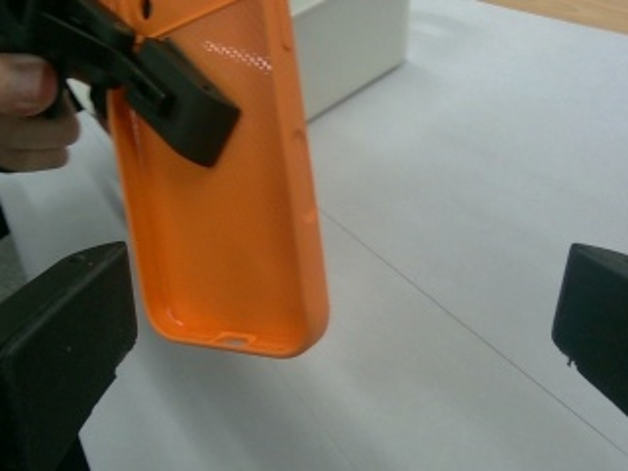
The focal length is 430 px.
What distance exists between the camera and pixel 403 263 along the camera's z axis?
26.5 centimetres

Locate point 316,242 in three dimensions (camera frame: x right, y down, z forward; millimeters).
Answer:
(1, 2, 126)

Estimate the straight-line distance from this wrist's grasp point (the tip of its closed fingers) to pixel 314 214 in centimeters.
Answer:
1.8

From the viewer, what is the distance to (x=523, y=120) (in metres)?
0.322

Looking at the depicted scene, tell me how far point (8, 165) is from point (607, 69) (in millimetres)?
411

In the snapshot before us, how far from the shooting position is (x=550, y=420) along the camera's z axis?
0.197m

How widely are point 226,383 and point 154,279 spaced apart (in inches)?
4.11

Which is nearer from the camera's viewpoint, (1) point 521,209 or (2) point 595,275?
(2) point 595,275

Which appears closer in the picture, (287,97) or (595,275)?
(595,275)

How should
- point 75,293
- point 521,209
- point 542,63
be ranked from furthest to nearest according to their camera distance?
point 542,63
point 521,209
point 75,293

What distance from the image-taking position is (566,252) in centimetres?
24.9

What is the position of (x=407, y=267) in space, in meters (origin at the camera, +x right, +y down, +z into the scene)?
(0.057, 0.020, 0.263)

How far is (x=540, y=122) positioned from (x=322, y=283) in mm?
268

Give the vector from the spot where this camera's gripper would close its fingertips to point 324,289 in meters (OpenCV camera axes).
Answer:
(-0.003, 0.010, 0.018)

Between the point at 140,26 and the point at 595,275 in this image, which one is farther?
the point at 140,26

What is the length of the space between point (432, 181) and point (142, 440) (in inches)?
9.56

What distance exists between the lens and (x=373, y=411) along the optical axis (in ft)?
0.704

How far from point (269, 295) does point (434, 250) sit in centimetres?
15.4

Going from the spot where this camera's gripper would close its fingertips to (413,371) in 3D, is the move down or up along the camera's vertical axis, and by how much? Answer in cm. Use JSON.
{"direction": "down", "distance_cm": 6.5}

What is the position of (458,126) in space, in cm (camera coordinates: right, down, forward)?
(11.1, -8.4, 33.2)

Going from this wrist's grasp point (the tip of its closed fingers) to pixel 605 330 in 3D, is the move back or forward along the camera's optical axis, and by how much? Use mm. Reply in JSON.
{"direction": "back", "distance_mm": 35}

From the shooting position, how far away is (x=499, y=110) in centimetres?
33.4

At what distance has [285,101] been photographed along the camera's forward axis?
0.115m

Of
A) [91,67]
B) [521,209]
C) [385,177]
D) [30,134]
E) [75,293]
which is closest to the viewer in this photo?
[75,293]

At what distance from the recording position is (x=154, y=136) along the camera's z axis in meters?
0.150

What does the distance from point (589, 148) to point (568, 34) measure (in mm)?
149

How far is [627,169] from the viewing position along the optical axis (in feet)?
0.906
